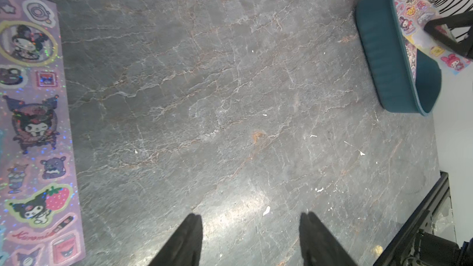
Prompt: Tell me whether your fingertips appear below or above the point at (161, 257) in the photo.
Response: Above

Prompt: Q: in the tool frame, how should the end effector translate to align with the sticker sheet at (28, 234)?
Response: Left: 14.1 cm, then down: 3.3 cm

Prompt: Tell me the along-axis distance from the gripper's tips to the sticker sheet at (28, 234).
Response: Roughly 1.5 cm

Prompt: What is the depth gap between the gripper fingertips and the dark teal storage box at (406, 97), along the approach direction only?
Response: Roughly 25.3 cm

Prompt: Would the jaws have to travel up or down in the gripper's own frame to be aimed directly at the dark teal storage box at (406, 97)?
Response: Down

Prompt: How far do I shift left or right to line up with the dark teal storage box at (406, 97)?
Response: Right: 27.5 cm

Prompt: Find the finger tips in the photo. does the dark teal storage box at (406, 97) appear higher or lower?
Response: Higher

